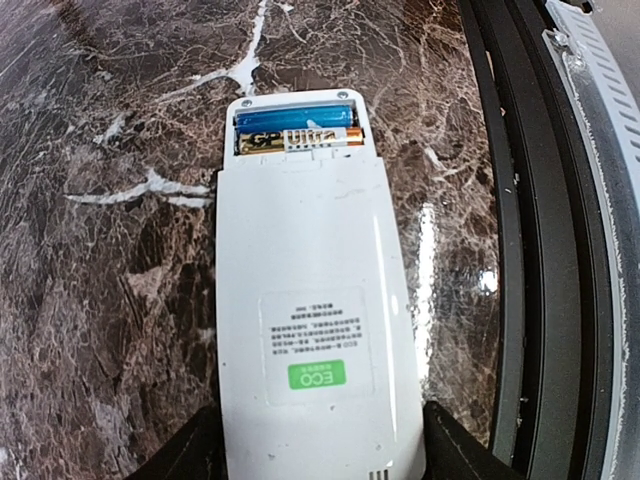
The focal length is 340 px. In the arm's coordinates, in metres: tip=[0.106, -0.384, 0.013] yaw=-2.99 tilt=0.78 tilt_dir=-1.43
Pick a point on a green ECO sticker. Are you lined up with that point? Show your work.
Green ECO sticker: pixel (315, 375)
Going straight down, the gripper lands at: (319, 423)
Gap right in the image: about -0.001 m
Gap up in the image: about 0.015 m
Image right, in the arm's axes = (cos(yaw), sin(yaw)) = (cos(-2.99), sin(-2.99)) = (-0.989, -0.151)
Image up, in the arm's axes = (-sin(yaw), cos(yaw)) = (0.151, -0.989)
Move = gap right * image right + gap up * image up = -0.001 * (-0.989, -0.151) + 0.015 * (0.151, -0.989) = (0.003, -0.015) m
New position = tip + move = (0.106, -0.384) + (0.003, -0.015) = (0.109, -0.399) m
Length of the move = sqrt(0.003^2 + (-0.015)^2) = 0.015 m
Lined up (within 0.02 m)? 0.015 < 0.02, so yes
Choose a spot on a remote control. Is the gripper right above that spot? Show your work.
Remote control: pixel (310, 300)
Going straight down, the gripper lands at: (319, 423)
Gap right in the image: about -0.002 m
Gap up in the image: about 0.036 m
Image right, in the arm's axes = (cos(yaw), sin(yaw)) = (cos(-2.99), sin(-2.99)) = (-0.989, -0.151)
Image up, in the arm's axes = (-sin(yaw), cos(yaw)) = (0.151, -0.989)
Move = gap right * image right + gap up * image up = -0.002 * (-0.989, -0.151) + 0.036 * (0.151, -0.989) = (0.007, -0.035) m
New position = tip + move = (0.106, -0.384) + (0.007, -0.035) = (0.113, -0.419) m
Length of the move = sqrt(0.007^2 + (-0.035)^2) = 0.036 m
Lined up (within 0.02 m)? 0.036 >= 0.02, so no
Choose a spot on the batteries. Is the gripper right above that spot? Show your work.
Batteries: pixel (296, 134)
Going straight down, the gripper lands at: (319, 423)
Gap right in the image: about -0.006 m
Gap up in the image: about 0.092 m
Image right, in the arm's axes = (cos(yaw), sin(yaw)) = (cos(-2.99), sin(-2.99)) = (-0.989, -0.151)
Image up, in the arm's axes = (-sin(yaw), cos(yaw)) = (0.151, -0.989)
Move = gap right * image right + gap up * image up = -0.006 * (-0.989, -0.151) + 0.092 * (0.151, -0.989) = (0.020, -0.090) m
New position = tip + move = (0.106, -0.384) + (0.020, -0.090) = (0.126, -0.474) m
Length of the move = sqrt(0.020^2 + (-0.090)^2) = 0.092 m
Lined up (within 0.02 m)? 0.092 >= 0.02, so no
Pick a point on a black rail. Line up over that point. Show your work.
Black rail: pixel (510, 250)
Going straight down, the gripper lands at: (319, 423)
Gap right in the image: about 0.072 m
Gap up in the image: about 0.054 m
Image right, in the arm's axes = (cos(yaw), sin(yaw)) = (cos(-2.99), sin(-2.99)) = (-0.989, -0.151)
Image up, in the arm's axes = (-sin(yaw), cos(yaw)) = (0.151, -0.989)
Move = gap right * image right + gap up * image up = 0.072 * (-0.989, -0.151) + 0.054 * (0.151, -0.989) = (-0.063, -0.064) m
New position = tip + move = (0.106, -0.384) + (-0.063, -0.064) = (0.043, -0.448) m
Length of the move = sqrt((-0.063)^2 + (-0.064)^2) = 0.090 m
Already lined up (within 0.02 m)? 0.090 >= 0.02, so no
